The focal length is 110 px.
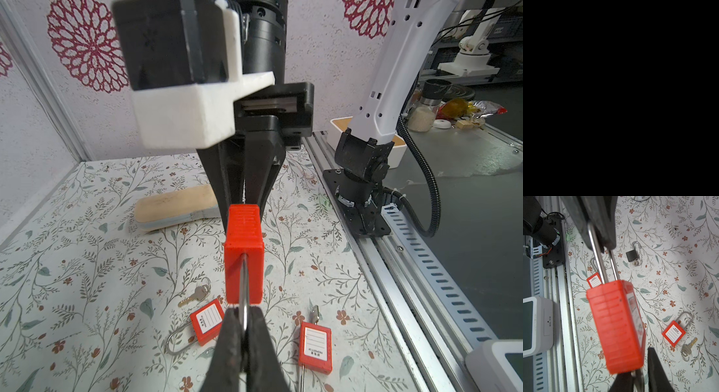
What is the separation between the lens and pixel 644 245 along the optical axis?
1.110 ft

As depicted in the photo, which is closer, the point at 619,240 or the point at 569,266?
the point at 619,240

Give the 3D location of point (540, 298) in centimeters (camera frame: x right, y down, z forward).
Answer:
(-20.9, 1.0, 34.0)

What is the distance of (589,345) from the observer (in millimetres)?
321

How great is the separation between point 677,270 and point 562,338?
37.9 centimetres

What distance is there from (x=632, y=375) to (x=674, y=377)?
10.10 inches

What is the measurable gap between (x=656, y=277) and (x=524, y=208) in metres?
0.362

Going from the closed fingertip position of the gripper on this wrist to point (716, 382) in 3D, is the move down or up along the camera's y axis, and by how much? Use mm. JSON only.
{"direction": "down", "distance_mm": 142}

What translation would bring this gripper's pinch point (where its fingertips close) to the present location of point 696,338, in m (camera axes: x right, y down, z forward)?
(0.172, 0.057, 0.154)

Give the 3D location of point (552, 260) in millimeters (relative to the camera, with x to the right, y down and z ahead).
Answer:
(-211, -100, 396)

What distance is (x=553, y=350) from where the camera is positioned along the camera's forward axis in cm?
34.2

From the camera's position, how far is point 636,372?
6.8 centimetres

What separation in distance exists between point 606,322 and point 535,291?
42.7 centimetres

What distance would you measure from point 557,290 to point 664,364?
1.216 ft

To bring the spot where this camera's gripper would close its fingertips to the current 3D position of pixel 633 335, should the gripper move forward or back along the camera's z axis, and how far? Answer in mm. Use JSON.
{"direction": "back", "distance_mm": 35}

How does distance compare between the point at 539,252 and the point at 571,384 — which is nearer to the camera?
the point at 571,384

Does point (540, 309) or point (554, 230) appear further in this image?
point (554, 230)

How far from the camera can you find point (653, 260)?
1.050ft

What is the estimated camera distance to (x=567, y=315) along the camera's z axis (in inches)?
14.06

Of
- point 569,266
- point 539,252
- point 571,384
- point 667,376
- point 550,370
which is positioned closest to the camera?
point 667,376

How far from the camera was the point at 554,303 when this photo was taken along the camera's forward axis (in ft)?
1.239

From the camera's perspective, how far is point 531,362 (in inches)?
13.98

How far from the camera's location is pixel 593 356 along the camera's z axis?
0.312 meters

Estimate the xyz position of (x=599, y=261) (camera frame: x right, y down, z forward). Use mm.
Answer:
(-12, -18, 68)

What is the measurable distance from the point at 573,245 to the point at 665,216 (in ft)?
1.063

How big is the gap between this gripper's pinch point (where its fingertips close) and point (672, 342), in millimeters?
195

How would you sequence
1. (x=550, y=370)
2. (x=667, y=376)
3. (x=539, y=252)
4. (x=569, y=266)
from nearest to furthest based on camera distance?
(x=667, y=376), (x=550, y=370), (x=569, y=266), (x=539, y=252)
